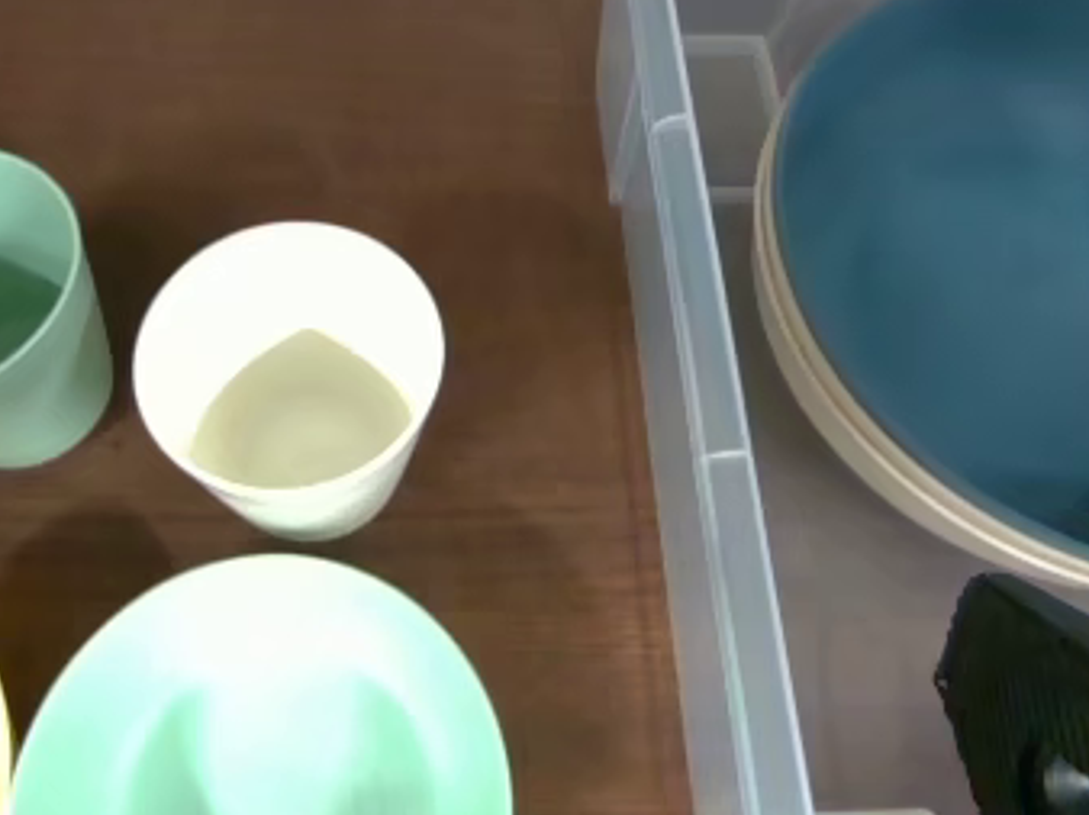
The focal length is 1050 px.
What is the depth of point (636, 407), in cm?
35.4
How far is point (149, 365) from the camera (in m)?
0.267
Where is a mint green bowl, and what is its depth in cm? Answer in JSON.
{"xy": [265, 716], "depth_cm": 29.9}
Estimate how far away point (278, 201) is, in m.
0.389
